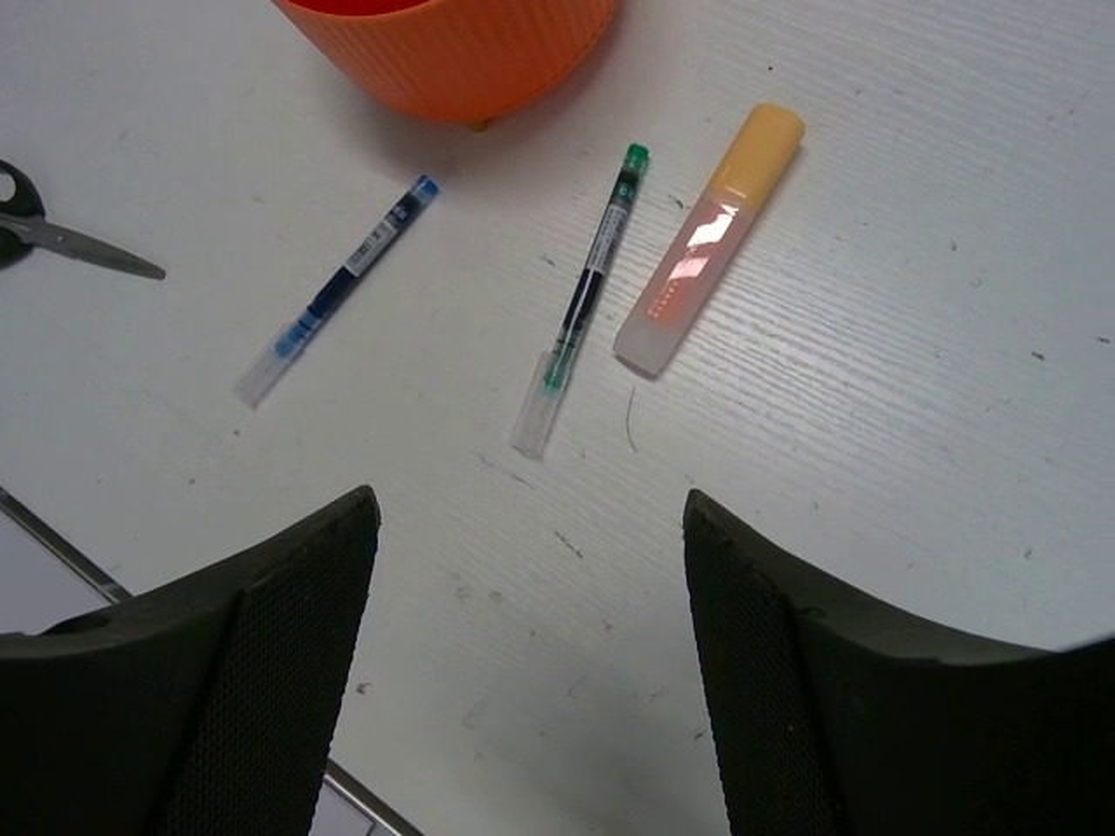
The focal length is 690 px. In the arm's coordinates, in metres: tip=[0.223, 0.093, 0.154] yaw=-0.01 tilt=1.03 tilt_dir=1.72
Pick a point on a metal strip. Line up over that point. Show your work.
Metal strip: pixel (358, 796)
Where the gripper would land: (628, 510)
Offset right in the image: about -0.124 m
Offset up in the image: about -0.130 m
Image right, in the arm's axes = (cos(yaw), sin(yaw)) = (cos(-0.01), sin(-0.01)) = (1.000, -0.010)
Image up, in the arm's axes = (-sin(yaw), cos(yaw)) = (0.010, 1.000)
Move = offset right * image right + offset up * image up = -0.124 * (1.000, -0.010) + (-0.130) * (0.010, 1.000) = (-0.125, -0.129) m
New position = tip + move = (0.223, 0.093) + (-0.125, -0.129) = (0.098, -0.036) m
Distance to move = sqrt((-0.125)^2 + (-0.129)^2) = 0.180 m
Lined up to begin with (within 0.02 m)? 0.180 >= 0.02, so no
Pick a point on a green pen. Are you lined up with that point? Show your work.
Green pen: pixel (554, 366)
Where the gripper would land: (628, 510)
Offset right in the image: about -0.031 m
Offset up in the image: about 0.061 m
Image right, in the arm's axes = (cos(yaw), sin(yaw)) = (cos(-0.01), sin(-0.01)) = (1.000, -0.010)
Image up, in the arm's axes = (-sin(yaw), cos(yaw)) = (0.010, 1.000)
Move = offset right * image right + offset up * image up = -0.031 * (1.000, -0.010) + 0.061 * (0.010, 1.000) = (-0.030, 0.061) m
New position = tip + move = (0.223, 0.093) + (-0.030, 0.061) = (0.193, 0.154) m
Distance to move = sqrt((-0.030)^2 + 0.061^2) = 0.068 m
Lined up (within 0.02 m)? 0.068 >= 0.02, so no
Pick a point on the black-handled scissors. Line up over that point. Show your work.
Black-handled scissors: pixel (25, 230)
Where the gripper would land: (628, 510)
Offset right in the image: about -0.342 m
Offset up in the image: about 0.154 m
Image right, in the arm's axes = (cos(yaw), sin(yaw)) = (cos(-0.01), sin(-0.01)) = (1.000, -0.010)
Image up, in the arm's axes = (-sin(yaw), cos(yaw)) = (0.010, 1.000)
Move = offset right * image right + offset up * image up = -0.342 * (1.000, -0.010) + 0.154 * (0.010, 1.000) = (-0.340, 0.157) m
New position = tip + move = (0.223, 0.093) + (-0.340, 0.157) = (-0.117, 0.250) m
Distance to move = sqrt((-0.340)^2 + 0.157^2) = 0.374 m
Lined up to begin with (within 0.02 m)? 0.374 >= 0.02, so no
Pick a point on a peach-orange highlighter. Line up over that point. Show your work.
Peach-orange highlighter: pixel (699, 256)
Where the gripper would land: (628, 510)
Offset right in the image: about 0.032 m
Offset up in the image: about 0.102 m
Image right, in the arm's axes = (cos(yaw), sin(yaw)) = (cos(-0.01), sin(-0.01)) = (1.000, -0.010)
Image up, in the arm's axes = (-sin(yaw), cos(yaw)) = (0.010, 1.000)
Move = offset right * image right + offset up * image up = 0.032 * (1.000, -0.010) + 0.102 * (0.010, 1.000) = (0.033, 0.102) m
New position = tip + move = (0.223, 0.093) + (0.033, 0.102) = (0.256, 0.195) m
Distance to move = sqrt(0.033^2 + 0.102^2) = 0.107 m
Lined up to begin with (within 0.02 m)? 0.107 >= 0.02, so no
